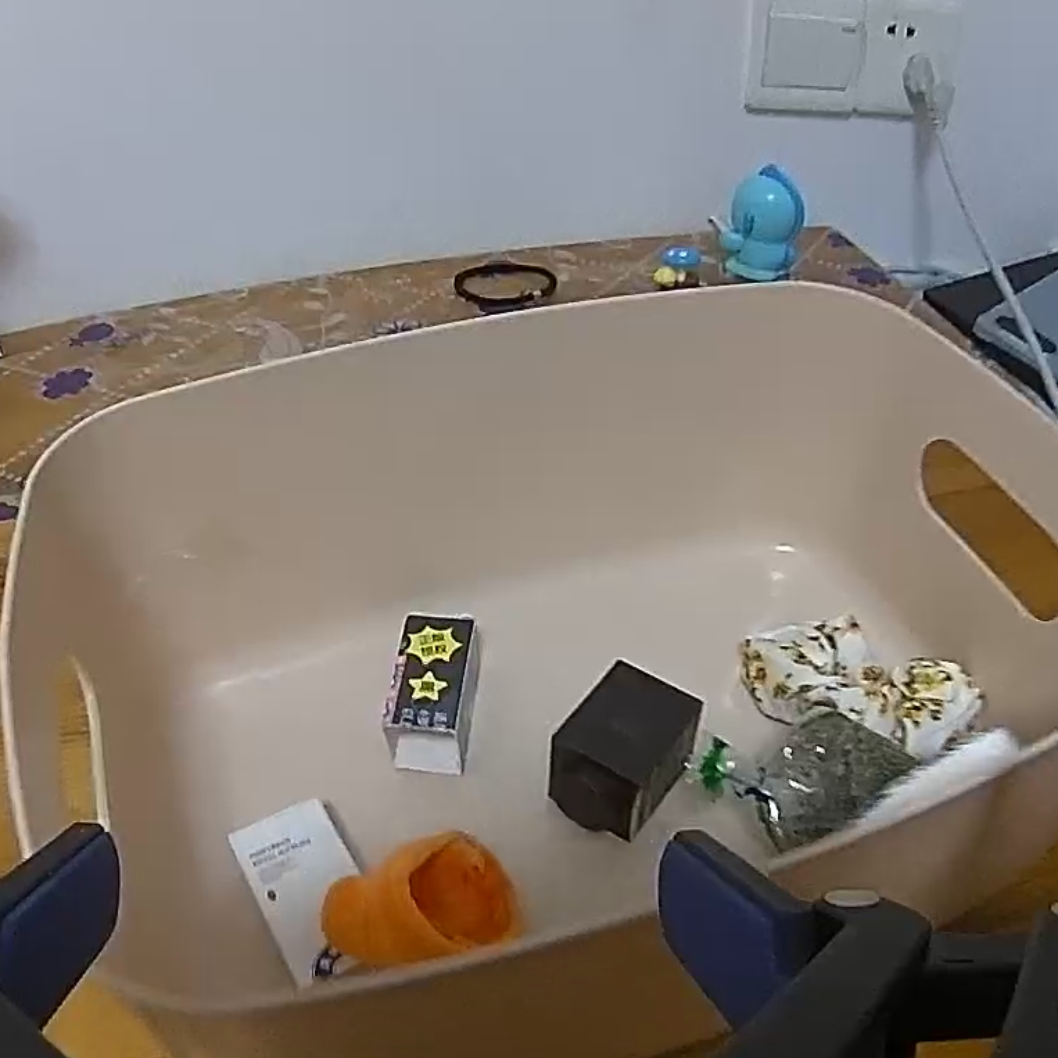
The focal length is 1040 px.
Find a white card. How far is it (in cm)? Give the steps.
Location: (289, 886)
Endpoints: (261, 912), (356, 866)
Apparent span = sqrt((356 - 261)^2 + (912 - 866)^2) = 106 px
Actual span: about 3.1 cm
Depth = focal length * actual span / apparent span = 1040 * 3.1 / 106 = 30.4 cm
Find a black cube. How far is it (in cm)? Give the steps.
Location: (624, 748)
Endpoints: (568, 819), (671, 685)
Apparent span = sqrt((671 - 568)^2 + (819 - 685)^2) = 169 px
Actual span: about 5.4 cm
Depth = focal length * actual span / apparent span = 1040 * 5.4 / 169 = 33.2 cm
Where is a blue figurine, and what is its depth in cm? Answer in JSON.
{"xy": [767, 225], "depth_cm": 57.4}
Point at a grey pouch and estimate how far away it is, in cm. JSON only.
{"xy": [825, 779], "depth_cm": 30.8}
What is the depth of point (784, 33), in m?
0.568
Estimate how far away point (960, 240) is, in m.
0.701
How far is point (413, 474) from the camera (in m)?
0.352
